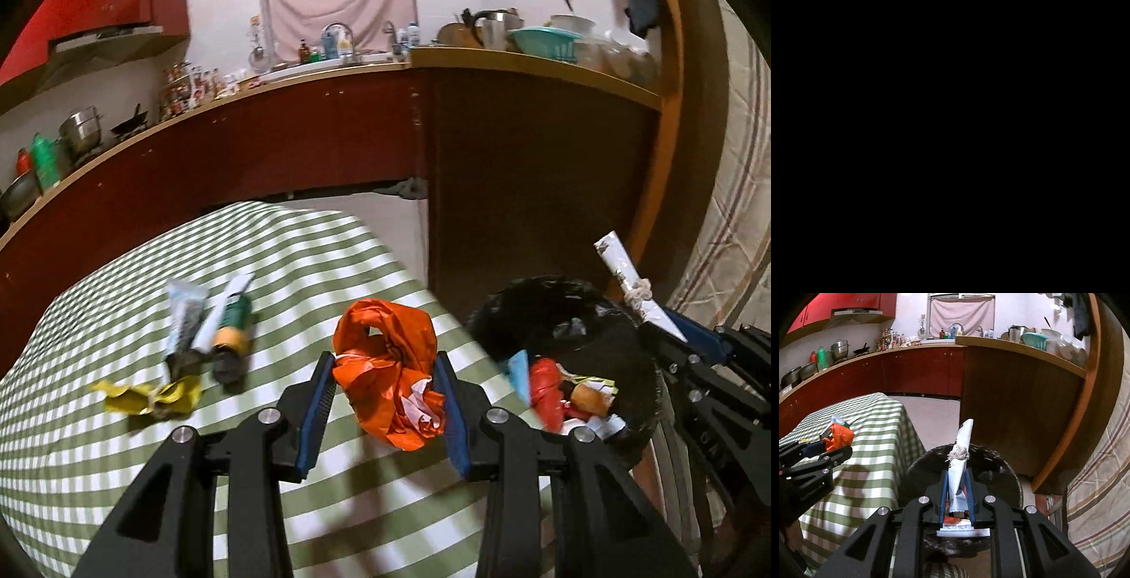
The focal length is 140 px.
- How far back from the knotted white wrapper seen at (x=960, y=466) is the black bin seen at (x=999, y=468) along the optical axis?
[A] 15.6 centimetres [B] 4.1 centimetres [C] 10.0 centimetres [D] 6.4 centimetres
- [A]
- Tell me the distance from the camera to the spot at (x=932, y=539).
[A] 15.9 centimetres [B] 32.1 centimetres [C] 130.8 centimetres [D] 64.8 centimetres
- [A]
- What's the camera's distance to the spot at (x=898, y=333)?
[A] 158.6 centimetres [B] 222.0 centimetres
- [A]
